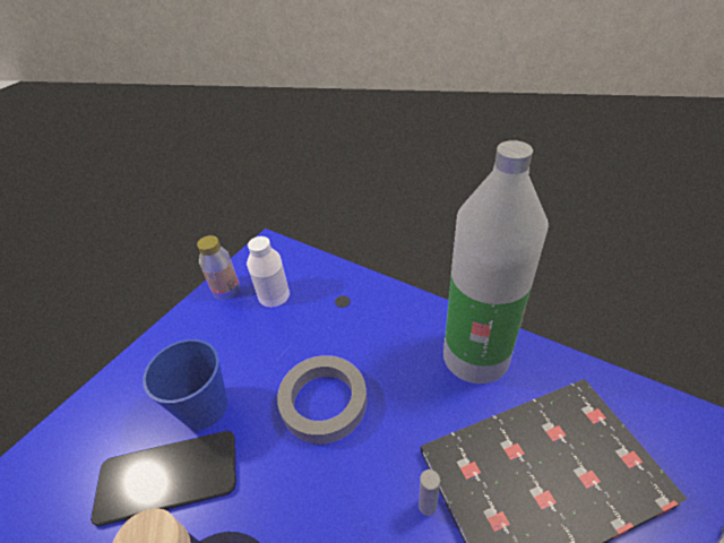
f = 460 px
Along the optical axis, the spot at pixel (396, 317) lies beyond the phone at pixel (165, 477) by 156 millimetres.
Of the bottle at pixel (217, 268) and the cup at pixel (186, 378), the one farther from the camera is the bottle.
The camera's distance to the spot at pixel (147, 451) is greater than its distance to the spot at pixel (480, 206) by 114 millimetres.
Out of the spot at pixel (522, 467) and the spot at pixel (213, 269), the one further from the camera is the spot at pixel (213, 269).
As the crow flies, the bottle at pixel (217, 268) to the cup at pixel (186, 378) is 169 millimetres.
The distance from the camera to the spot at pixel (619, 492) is 471 millimetres.
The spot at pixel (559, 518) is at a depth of 458 millimetres.
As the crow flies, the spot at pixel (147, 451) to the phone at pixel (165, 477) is 44 millimetres.
